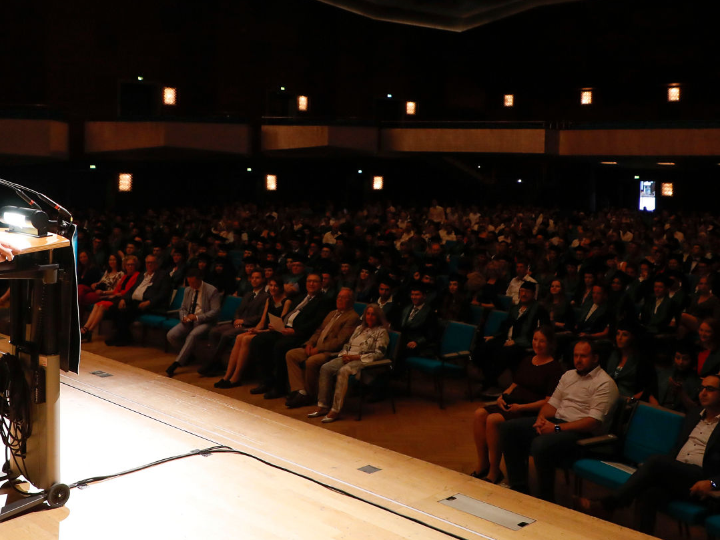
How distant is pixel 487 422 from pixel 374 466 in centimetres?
161

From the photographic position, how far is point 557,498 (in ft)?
15.9

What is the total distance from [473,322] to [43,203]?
5.28 meters

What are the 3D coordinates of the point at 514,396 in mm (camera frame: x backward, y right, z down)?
(-5127, 954, 782)

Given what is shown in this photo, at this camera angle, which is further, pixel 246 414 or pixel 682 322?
pixel 682 322

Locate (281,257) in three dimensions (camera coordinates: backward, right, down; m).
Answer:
(-10.42, -1.00, -0.16)

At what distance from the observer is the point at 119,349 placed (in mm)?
8263

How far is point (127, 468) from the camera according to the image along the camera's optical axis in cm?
315

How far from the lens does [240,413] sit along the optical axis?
13.7 ft

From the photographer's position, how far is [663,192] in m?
23.7

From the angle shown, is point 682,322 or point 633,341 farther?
point 682,322

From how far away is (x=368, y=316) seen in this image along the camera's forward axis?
6354mm

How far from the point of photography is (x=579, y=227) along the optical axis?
14253 mm

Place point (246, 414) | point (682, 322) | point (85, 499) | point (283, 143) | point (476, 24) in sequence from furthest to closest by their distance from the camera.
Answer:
point (476, 24) > point (283, 143) > point (682, 322) > point (246, 414) > point (85, 499)

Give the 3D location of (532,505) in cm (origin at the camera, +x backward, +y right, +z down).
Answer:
(-316, 65, 89)

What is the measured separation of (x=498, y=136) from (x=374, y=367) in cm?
1544

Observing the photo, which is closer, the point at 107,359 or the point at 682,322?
the point at 107,359

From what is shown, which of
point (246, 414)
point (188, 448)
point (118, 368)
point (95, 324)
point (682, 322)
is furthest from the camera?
point (95, 324)

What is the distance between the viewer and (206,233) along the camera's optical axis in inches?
544

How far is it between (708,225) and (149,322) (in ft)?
38.4

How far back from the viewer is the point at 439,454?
18.0ft

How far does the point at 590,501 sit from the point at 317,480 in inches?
74.7

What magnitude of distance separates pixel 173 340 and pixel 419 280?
2.35 meters
